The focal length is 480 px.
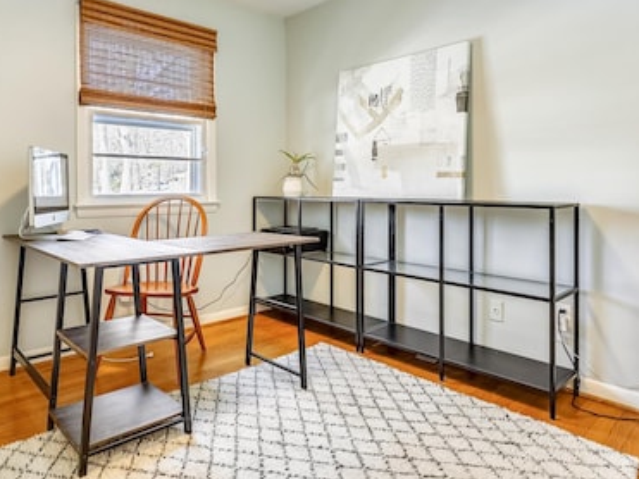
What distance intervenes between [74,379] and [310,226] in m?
1.99

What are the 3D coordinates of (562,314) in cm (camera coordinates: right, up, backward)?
(117, -35, -268)

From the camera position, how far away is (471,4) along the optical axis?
279cm

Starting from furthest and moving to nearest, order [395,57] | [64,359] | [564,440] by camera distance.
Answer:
[395,57] > [64,359] > [564,440]

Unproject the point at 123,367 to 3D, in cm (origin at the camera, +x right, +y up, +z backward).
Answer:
(-110, -71, -258)

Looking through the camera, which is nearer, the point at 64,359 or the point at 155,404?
the point at 155,404

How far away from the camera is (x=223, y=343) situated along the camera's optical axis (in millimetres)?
3060

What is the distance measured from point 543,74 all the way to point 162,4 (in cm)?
230

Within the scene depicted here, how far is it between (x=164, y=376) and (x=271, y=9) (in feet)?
9.12

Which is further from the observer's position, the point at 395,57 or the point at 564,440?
the point at 395,57

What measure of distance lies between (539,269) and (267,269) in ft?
6.27

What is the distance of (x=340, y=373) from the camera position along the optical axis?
271 centimetres

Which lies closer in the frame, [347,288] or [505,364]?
[505,364]

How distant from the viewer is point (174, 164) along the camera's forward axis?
10.5 ft

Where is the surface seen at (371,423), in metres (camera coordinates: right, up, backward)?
(0.19, -0.77, -2.20)

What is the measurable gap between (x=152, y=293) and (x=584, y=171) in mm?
2259

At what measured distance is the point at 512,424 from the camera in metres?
2.28

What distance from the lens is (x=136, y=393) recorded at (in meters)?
2.05

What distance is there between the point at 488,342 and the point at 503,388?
316 mm

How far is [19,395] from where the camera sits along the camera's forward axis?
2186 mm

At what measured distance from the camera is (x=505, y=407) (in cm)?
247

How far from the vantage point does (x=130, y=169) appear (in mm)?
2943

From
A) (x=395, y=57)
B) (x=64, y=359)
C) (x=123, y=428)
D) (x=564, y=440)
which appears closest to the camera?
(x=123, y=428)
